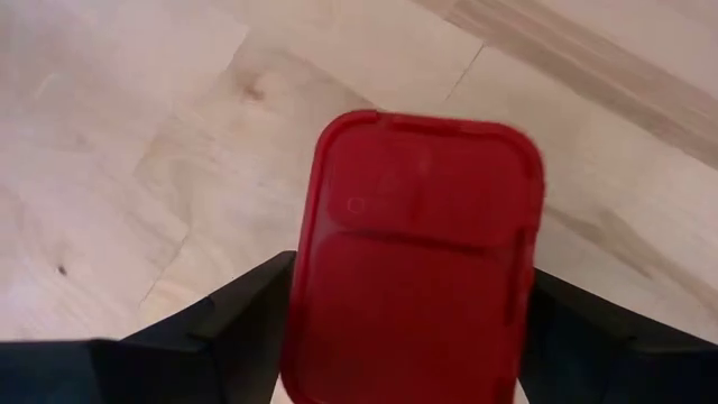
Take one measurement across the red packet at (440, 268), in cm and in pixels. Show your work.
Physical span ≈ 5.0 cm
Endpoints: (299, 251), (533, 280)
Span in pixels = sqrt((533 - 299)^2 + (280 - 251)^2) = 236 px
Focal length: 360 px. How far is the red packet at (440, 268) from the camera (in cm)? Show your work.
Distance = focal length * physical span / span in pixels = 360 * 5.0 / 236 = 7.6 cm
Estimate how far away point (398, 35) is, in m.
0.160
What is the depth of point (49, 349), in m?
0.034
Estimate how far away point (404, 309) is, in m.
0.077
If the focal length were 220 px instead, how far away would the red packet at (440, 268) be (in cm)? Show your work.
Distance = focal length * physical span / span in pixels = 220 * 5.0 / 236 = 4.7 cm
